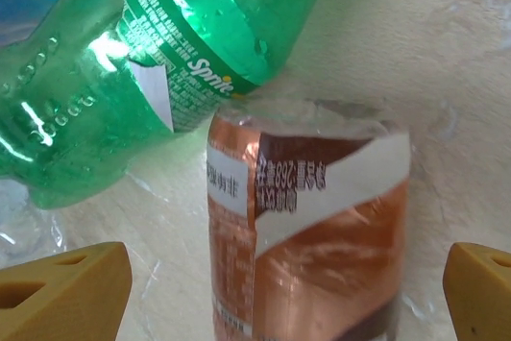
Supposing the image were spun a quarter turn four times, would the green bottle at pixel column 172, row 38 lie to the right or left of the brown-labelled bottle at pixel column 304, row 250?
Left
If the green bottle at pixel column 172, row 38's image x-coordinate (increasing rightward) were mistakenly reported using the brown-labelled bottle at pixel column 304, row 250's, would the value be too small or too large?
Too large
